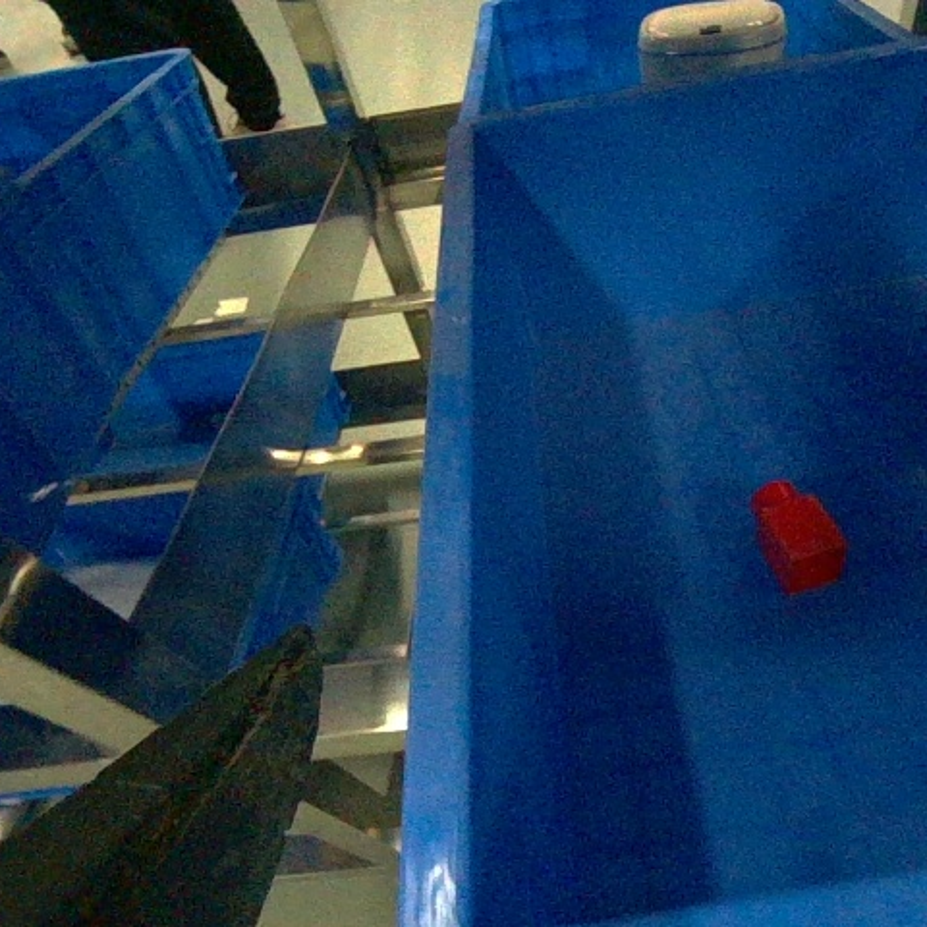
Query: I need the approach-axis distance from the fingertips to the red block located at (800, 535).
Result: Approx. 9.8 inches
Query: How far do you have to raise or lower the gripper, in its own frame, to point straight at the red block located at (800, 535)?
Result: Down 5.9 inches
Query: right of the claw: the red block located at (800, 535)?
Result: Yes
